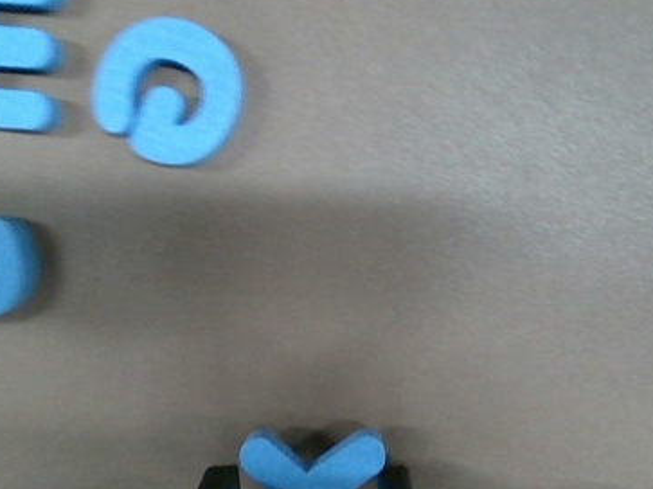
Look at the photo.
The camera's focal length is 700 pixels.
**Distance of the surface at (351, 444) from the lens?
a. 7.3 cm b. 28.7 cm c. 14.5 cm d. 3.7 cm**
c

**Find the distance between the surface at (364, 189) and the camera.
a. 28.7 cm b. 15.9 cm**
b

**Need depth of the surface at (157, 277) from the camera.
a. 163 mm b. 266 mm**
a

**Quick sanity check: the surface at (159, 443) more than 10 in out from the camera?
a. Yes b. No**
b

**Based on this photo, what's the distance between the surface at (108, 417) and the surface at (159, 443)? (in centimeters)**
1.3 cm

